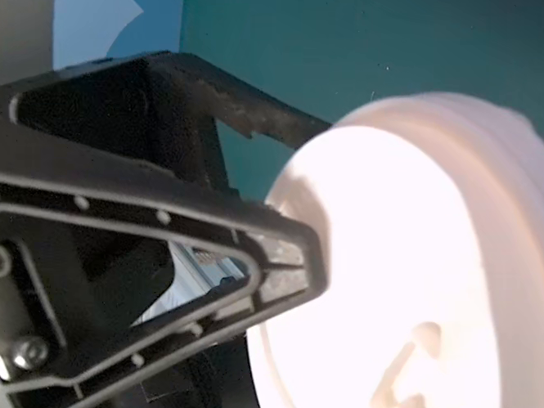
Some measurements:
* **3D distance between the surface at [492, 175] and the white domed lid near [437, 321]:** 1.0 inches.
* **3D distance between the surface at [10, 269] and the surface at [219, 294]:** 1.7 inches.
* **3D distance between the surface at [119, 225] and the surface at [537, 258]:** 3.4 inches.
* **3D distance between the surface at [231, 108] and the surface at [503, 221]:** 4.1 inches.
